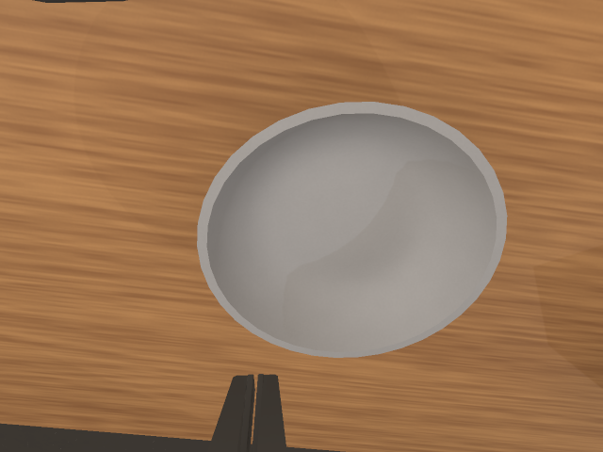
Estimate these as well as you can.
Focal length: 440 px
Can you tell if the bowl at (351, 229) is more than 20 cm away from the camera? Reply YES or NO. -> NO.
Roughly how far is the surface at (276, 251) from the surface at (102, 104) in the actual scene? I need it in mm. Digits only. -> 73
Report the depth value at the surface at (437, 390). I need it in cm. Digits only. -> 20.5
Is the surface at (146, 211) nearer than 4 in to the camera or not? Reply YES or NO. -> NO.
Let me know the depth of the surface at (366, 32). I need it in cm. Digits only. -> 12.3
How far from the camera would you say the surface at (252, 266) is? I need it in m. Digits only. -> 0.154
